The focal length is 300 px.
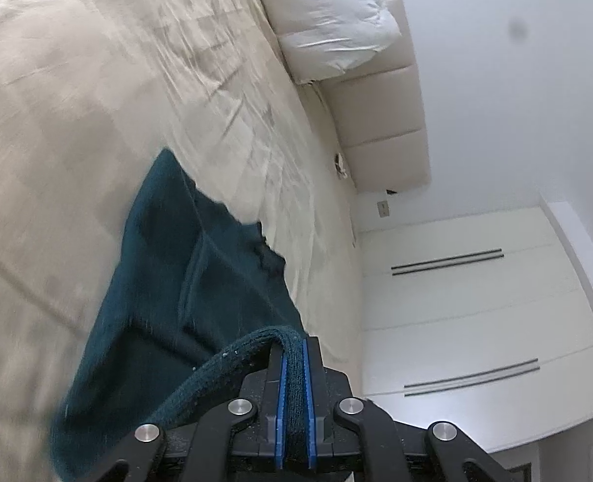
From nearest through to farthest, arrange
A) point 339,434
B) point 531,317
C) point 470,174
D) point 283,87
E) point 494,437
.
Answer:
point 339,434
point 283,87
point 494,437
point 531,317
point 470,174

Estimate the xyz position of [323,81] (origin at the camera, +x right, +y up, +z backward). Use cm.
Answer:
(15.3, 92.9, -157.0)

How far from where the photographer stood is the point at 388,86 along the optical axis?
1578mm

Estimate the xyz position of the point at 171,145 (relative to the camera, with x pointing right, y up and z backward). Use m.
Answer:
(-0.133, 0.105, -0.295)

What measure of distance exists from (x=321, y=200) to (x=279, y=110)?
376 millimetres

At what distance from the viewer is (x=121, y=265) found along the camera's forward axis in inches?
7.77

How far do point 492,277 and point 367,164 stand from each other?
4.323 feet

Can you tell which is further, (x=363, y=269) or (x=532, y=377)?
(x=363, y=269)

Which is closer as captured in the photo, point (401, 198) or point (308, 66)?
point (308, 66)

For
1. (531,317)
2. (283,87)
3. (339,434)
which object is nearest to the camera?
(339,434)

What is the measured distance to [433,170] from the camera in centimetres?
216.5

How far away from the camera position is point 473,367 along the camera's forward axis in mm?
1654

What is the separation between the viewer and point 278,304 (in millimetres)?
490

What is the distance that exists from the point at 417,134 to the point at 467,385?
1.703 m

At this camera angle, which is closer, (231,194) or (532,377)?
(231,194)

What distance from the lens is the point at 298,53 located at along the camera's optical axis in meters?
0.894

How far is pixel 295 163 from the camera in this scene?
0.814 metres

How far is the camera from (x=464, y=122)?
1.842m

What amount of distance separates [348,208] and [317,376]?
63.14 inches

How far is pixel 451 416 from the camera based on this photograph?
150.7cm

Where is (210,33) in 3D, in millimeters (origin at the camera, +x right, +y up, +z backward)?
(-144, 359, -412)

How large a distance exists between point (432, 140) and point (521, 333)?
5.091ft

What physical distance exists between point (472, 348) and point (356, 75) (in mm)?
1907
